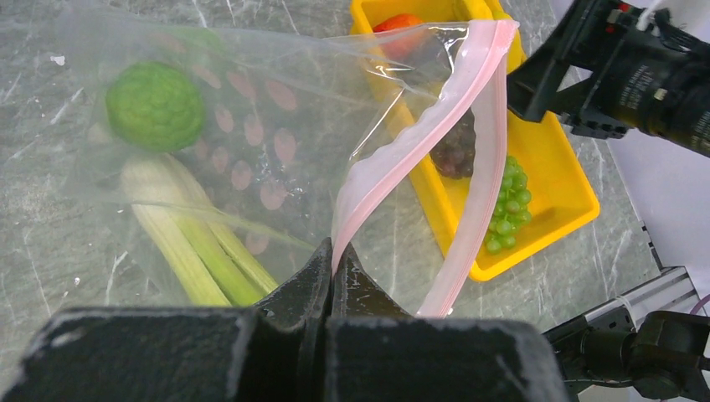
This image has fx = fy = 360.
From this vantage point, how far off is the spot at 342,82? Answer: 18.3 inches
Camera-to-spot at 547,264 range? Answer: 20.5 inches
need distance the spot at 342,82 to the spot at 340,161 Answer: 4.3 inches
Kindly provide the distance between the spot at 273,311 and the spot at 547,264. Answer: 21.2 inches
